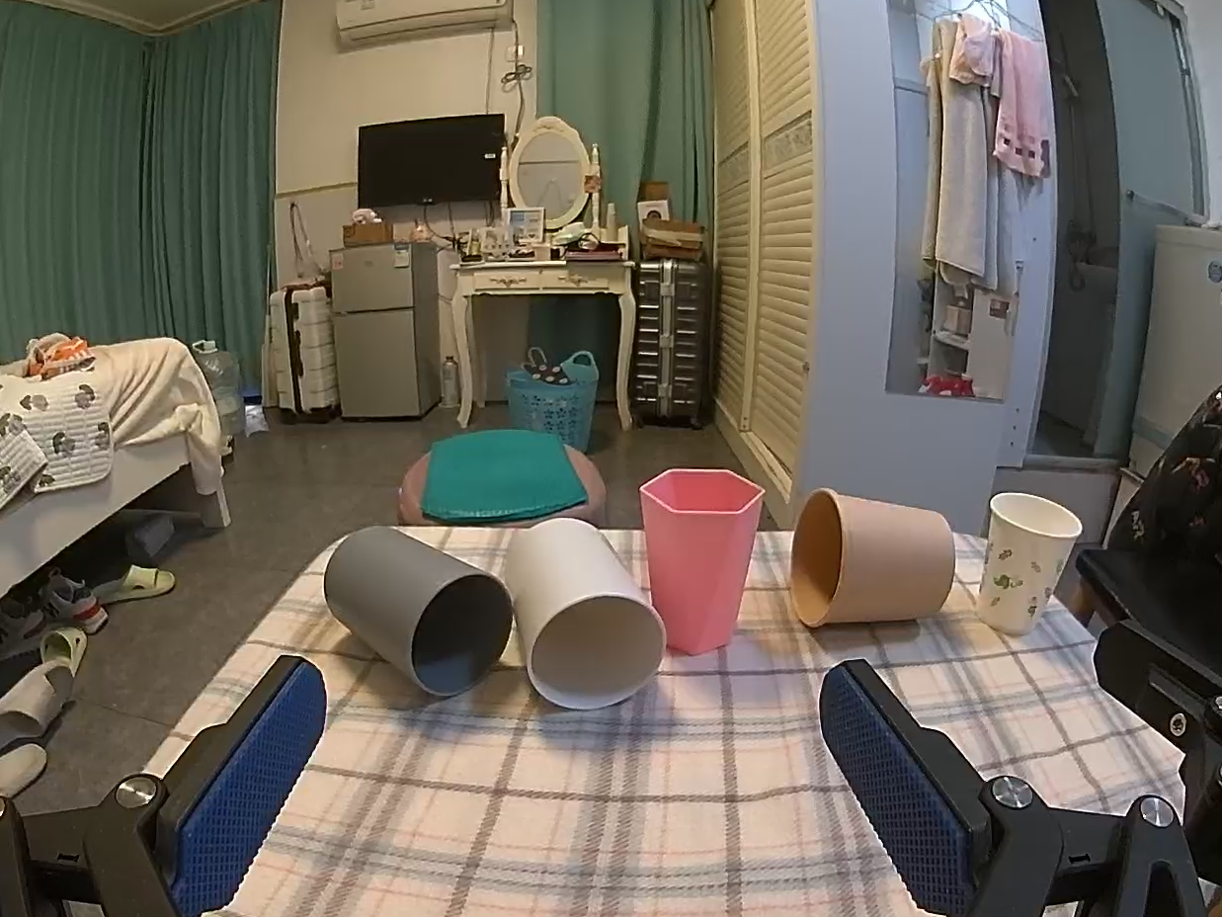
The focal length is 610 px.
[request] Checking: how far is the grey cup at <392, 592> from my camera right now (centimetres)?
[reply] 30.2
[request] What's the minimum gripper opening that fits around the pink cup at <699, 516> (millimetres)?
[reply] 56
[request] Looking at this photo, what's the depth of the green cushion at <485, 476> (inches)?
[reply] 29.1
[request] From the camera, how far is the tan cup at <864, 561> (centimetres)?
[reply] 32.2
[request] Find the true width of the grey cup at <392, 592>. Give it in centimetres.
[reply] 6.4
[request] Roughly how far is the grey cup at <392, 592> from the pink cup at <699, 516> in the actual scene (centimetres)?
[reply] 16.3
